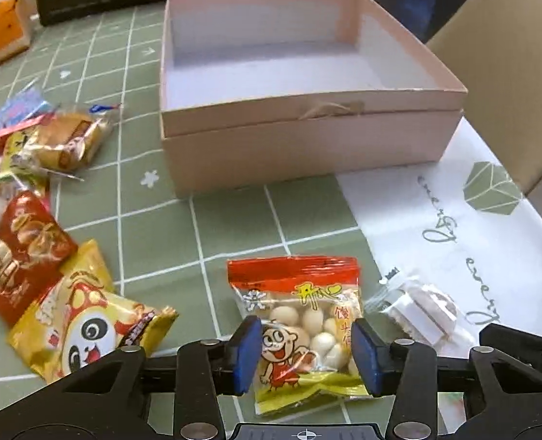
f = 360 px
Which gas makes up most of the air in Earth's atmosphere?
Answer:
Nitrogen gas
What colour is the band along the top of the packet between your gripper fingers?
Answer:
The band along the top of that packet is red.
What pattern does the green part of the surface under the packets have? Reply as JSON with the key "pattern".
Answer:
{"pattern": "grid lines"}
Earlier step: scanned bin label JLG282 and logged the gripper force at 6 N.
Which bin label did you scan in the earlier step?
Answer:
The bin label I scanned was JLG282.
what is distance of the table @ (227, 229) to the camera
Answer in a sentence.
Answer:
The table @ (227, 229) sits about 0.217 m away.
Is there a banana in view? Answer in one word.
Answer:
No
